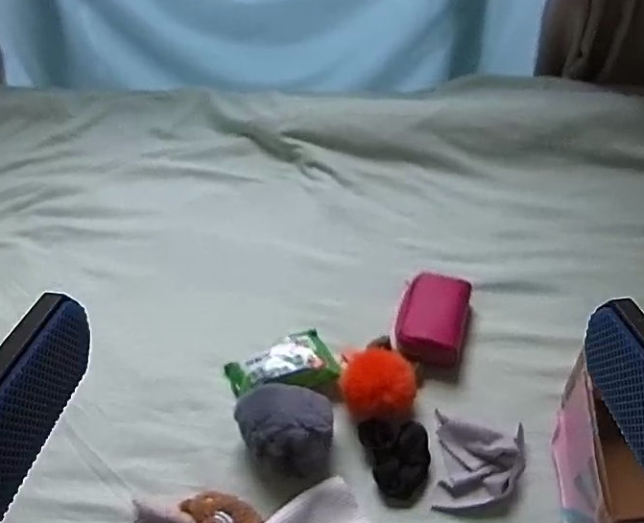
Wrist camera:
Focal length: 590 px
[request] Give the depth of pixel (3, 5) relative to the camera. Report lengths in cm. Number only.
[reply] 112.2
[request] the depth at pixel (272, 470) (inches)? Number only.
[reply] 21.7
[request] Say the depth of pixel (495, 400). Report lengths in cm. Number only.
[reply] 58.7
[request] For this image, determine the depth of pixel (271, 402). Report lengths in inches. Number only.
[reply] 20.6
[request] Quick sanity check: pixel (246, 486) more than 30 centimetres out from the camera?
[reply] yes
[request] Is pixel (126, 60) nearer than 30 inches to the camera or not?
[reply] no
